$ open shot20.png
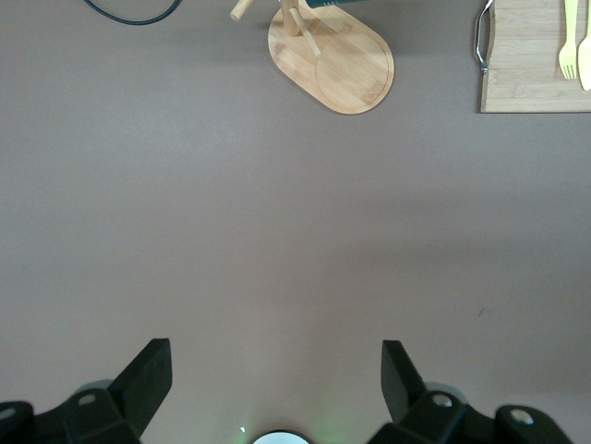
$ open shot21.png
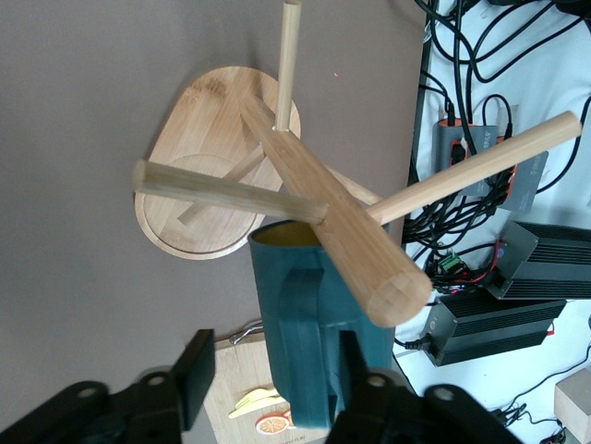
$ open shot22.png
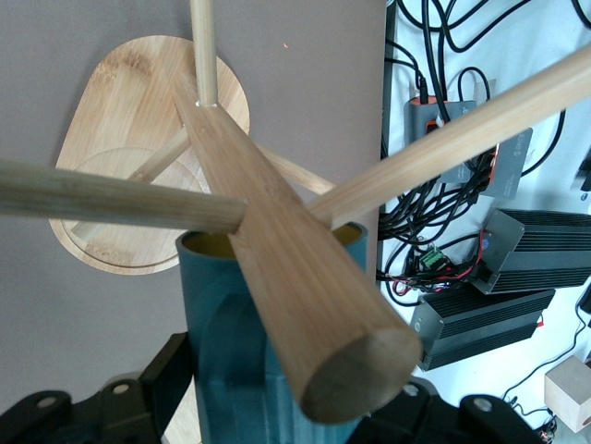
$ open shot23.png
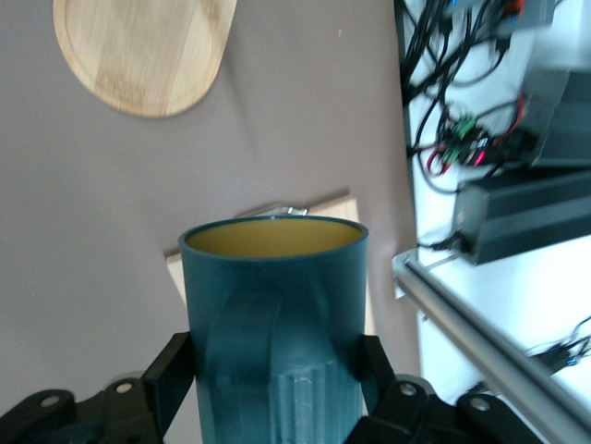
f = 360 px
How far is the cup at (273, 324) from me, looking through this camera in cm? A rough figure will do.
Roughly 11 centimetres.
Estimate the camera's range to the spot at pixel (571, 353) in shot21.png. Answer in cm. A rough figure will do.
Roughly 90 centimetres.
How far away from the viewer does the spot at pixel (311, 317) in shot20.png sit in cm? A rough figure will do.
Roughly 67 centimetres.
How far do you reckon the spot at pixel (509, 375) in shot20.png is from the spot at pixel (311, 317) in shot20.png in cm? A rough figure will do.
Roughly 40 centimetres.
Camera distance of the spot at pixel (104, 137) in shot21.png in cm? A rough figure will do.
Roughly 33 centimetres.
